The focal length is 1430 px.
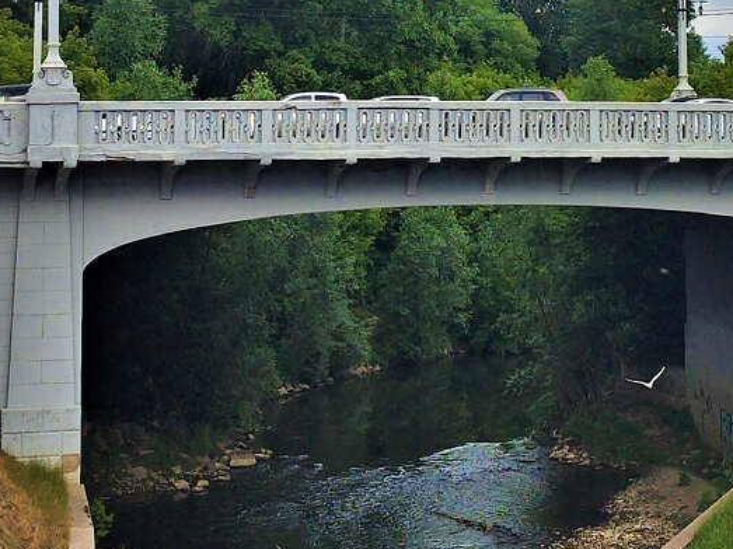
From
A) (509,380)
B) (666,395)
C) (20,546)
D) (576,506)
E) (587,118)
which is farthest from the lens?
(509,380)

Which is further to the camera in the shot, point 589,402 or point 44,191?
point 589,402

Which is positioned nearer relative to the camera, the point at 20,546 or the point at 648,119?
the point at 20,546

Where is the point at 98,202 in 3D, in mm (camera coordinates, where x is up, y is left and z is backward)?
(1556, 5706, -30801)

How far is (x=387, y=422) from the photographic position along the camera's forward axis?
5494 centimetres

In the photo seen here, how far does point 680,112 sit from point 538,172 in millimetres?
3628

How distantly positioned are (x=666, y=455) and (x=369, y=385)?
2040 cm

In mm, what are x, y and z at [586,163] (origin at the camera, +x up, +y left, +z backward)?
(2636, -5216, -33597)

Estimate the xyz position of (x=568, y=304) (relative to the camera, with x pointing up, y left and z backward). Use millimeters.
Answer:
(-1095, -7369, -52098)

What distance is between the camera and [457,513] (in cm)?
4085

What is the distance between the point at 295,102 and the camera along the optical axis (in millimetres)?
31864

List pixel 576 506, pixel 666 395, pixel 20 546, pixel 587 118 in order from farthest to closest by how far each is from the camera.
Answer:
pixel 666 395 → pixel 576 506 → pixel 587 118 → pixel 20 546

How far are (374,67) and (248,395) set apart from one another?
30.4 m

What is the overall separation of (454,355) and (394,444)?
70.4 feet

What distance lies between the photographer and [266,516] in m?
40.6

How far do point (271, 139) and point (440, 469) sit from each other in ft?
62.3

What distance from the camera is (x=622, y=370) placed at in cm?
5112

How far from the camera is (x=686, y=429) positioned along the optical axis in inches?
1820

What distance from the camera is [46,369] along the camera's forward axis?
30.1m

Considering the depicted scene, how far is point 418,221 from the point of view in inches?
2767

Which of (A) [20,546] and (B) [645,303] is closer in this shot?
(A) [20,546]

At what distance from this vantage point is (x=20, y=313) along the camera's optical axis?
30.1m

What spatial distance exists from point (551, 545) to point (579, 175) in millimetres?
9987
